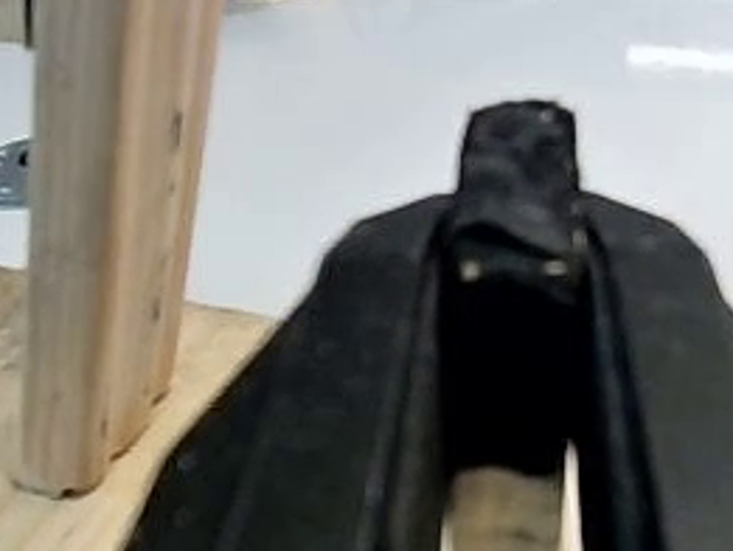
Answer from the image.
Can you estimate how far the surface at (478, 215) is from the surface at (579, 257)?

1.1 cm.

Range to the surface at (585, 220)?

8.1 cm.

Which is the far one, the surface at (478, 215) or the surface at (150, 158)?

The surface at (150, 158).

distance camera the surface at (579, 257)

7.6 cm.

